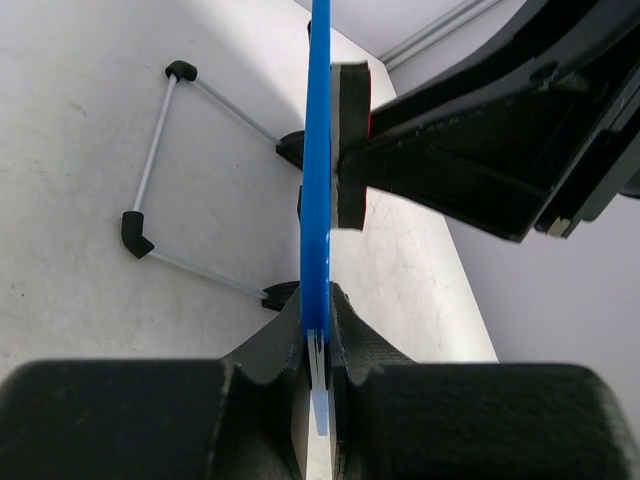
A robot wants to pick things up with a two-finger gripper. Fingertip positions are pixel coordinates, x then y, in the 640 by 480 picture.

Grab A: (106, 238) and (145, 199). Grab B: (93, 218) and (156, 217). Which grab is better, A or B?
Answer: B

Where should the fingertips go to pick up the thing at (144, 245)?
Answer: [[76, 234], [176, 230]]

